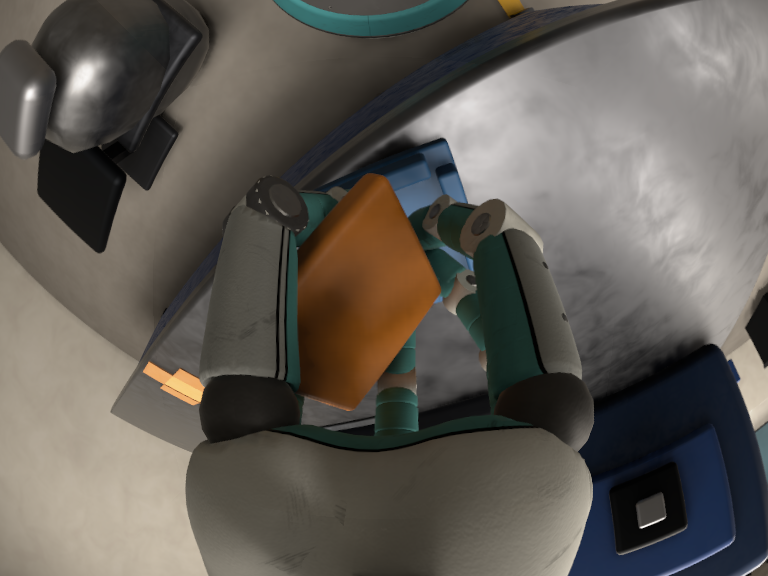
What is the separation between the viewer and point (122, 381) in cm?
219.9

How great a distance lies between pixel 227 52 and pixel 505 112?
1073 millimetres

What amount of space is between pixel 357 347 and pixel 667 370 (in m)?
0.765

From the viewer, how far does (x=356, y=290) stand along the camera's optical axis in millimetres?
91

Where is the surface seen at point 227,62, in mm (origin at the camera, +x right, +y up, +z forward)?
(-548, 790, 713)

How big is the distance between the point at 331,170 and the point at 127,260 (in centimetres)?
199.7

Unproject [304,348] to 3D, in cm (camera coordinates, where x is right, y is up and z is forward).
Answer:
(-2.4, -1.8, 8.4)

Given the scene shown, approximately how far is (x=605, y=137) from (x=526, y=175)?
0.256ft

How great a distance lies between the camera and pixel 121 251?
1326mm

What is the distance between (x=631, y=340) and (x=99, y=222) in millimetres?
1408

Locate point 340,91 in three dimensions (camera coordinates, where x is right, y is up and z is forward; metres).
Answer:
(-0.146, 0.662, 0.831)

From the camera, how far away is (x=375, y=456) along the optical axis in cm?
4.1

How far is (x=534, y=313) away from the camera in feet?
0.163

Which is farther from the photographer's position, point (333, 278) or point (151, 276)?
point (151, 276)

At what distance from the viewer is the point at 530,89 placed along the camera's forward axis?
14.8cm

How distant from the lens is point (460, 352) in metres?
0.371

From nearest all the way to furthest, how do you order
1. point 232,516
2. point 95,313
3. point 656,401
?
1. point 232,516
2. point 656,401
3. point 95,313

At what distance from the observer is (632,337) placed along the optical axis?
357 mm

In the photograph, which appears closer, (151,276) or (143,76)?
(143,76)

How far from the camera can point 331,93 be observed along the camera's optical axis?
2.741 feet

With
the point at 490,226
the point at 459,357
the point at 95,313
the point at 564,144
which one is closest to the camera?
the point at 490,226

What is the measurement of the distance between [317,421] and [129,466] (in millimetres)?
3183

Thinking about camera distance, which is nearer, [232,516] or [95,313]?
[232,516]
